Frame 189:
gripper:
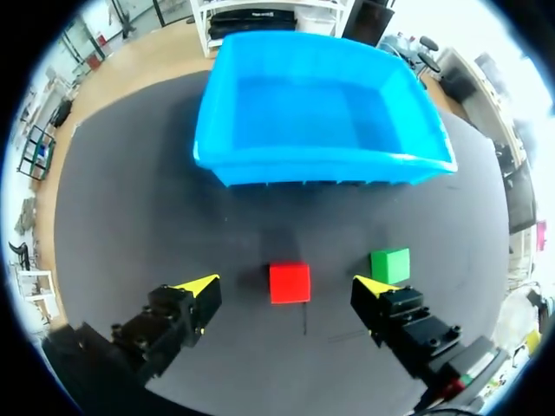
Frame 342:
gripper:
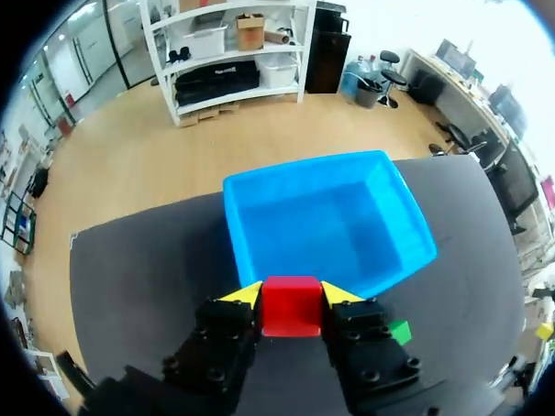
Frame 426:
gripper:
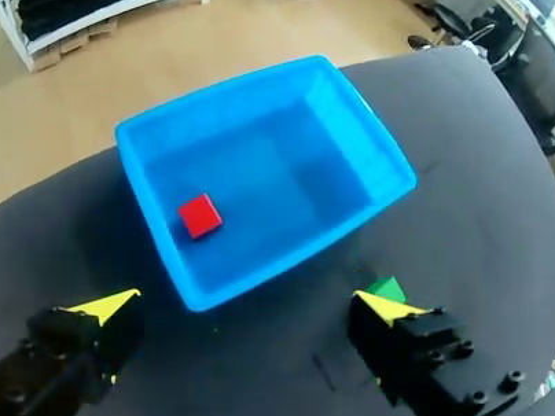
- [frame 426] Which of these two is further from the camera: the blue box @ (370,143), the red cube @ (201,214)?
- The blue box
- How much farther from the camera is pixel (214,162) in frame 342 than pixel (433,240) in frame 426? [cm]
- 90.5 cm
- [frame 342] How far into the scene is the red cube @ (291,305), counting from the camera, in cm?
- 9.7 cm
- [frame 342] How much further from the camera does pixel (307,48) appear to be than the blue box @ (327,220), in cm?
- 80.3 cm
